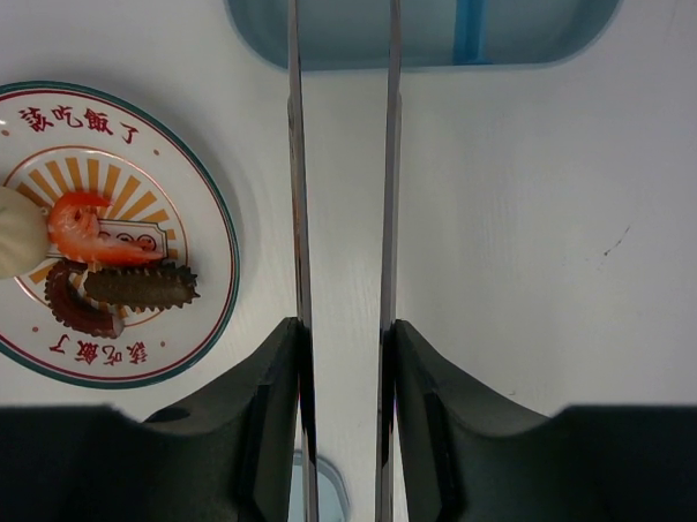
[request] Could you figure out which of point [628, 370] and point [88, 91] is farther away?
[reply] Point [628, 370].
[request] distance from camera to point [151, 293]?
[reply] 281 millimetres.
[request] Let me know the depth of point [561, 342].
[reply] 317 millimetres.
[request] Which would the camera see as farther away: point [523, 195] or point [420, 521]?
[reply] Point [523, 195].
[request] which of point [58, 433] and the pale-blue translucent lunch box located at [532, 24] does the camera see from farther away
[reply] The pale-blue translucent lunch box located at [532, 24].
